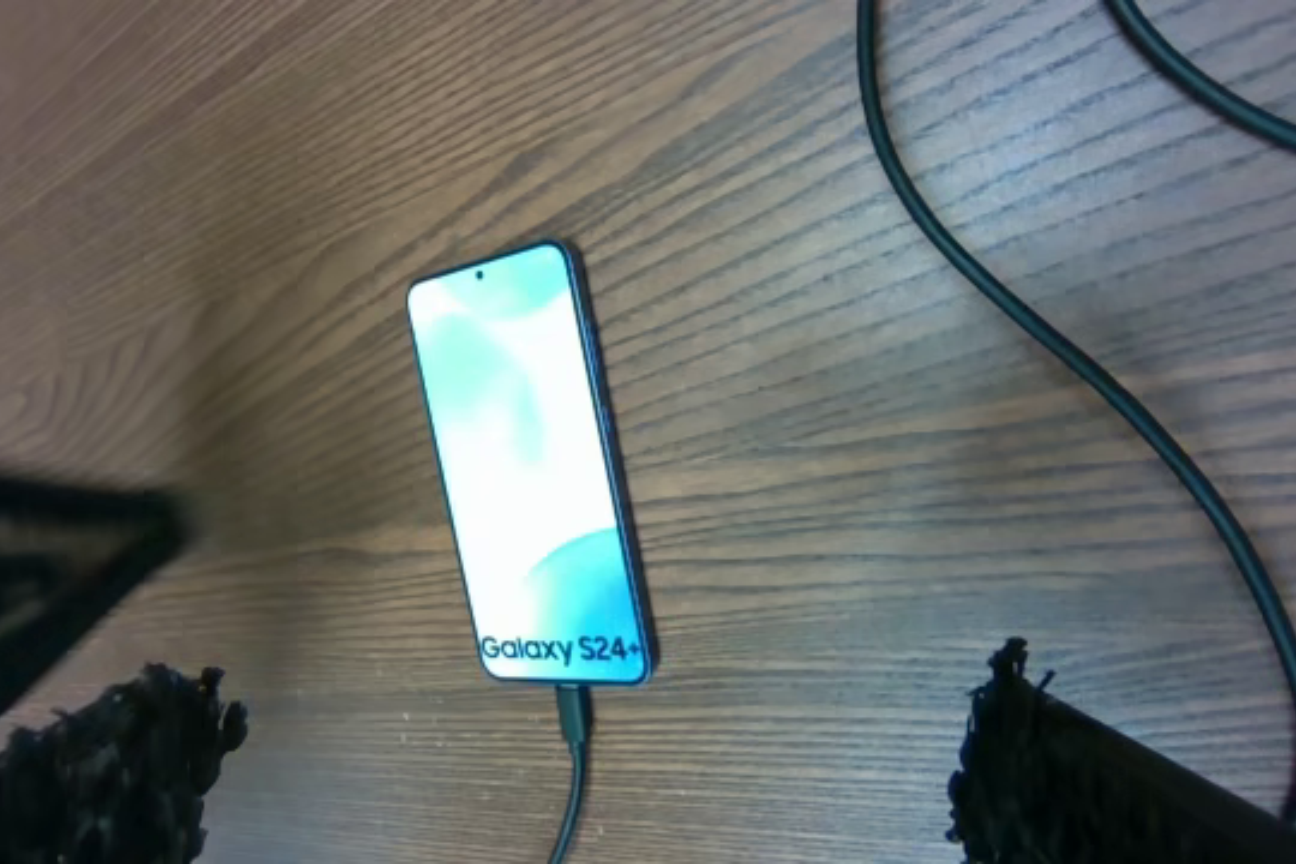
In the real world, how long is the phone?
about 15.7 cm
